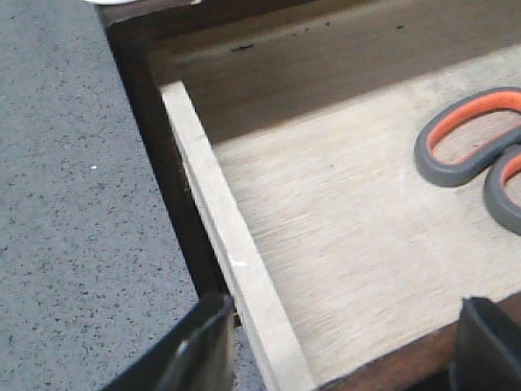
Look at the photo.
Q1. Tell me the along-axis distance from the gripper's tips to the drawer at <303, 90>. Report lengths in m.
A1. 0.204 meters

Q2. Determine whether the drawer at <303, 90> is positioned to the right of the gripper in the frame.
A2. no

